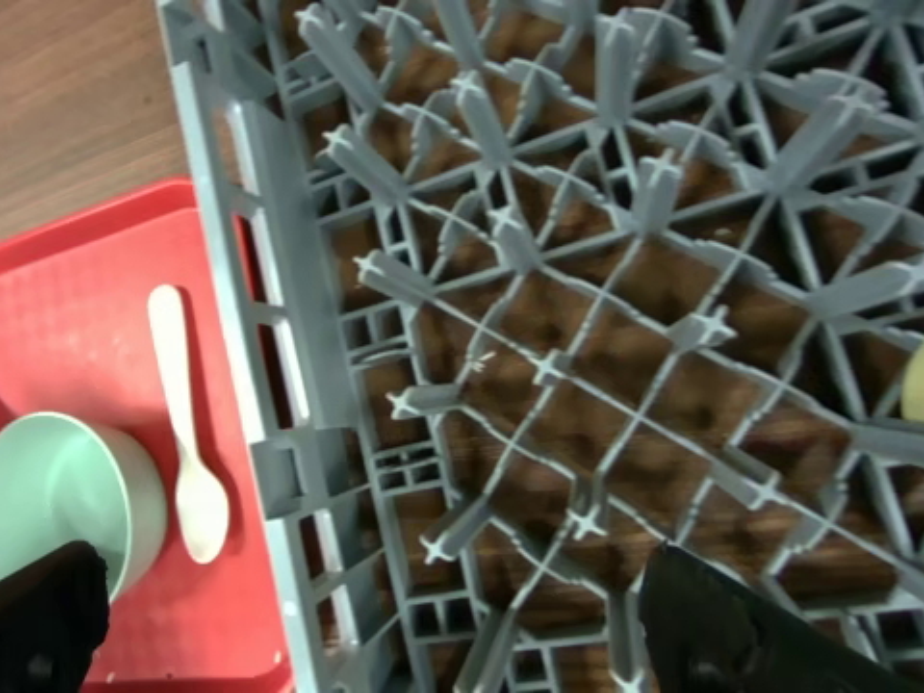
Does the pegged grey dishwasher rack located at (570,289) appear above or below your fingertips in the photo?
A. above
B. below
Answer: A.
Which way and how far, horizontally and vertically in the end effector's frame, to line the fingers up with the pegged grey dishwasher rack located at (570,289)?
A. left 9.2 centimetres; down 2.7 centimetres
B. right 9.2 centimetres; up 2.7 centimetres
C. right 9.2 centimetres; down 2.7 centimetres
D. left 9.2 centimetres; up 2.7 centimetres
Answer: C.
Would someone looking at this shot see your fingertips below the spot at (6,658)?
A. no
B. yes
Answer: A.
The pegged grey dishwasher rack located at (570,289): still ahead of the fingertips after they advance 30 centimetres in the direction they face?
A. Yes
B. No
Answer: B.
